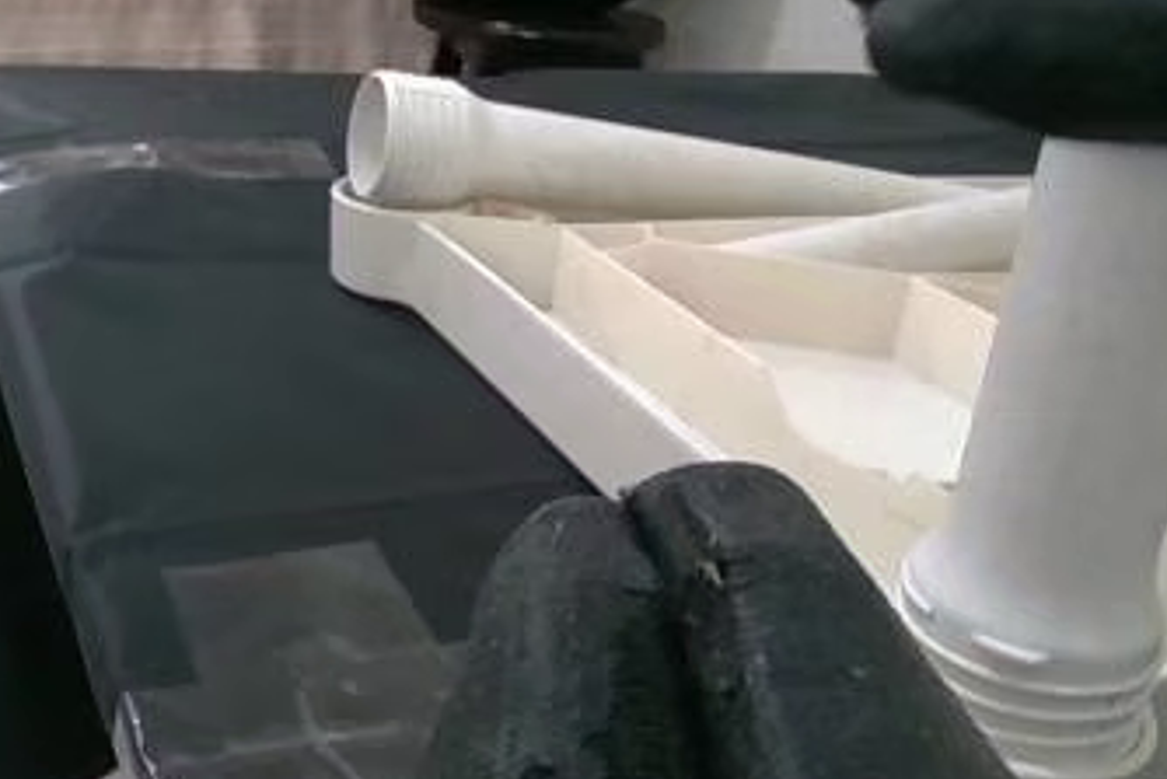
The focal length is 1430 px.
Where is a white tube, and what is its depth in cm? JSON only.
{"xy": [431, 148], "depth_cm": 53.0}
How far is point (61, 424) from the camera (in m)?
0.43
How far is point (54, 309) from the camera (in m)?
0.51
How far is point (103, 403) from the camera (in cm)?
44.6
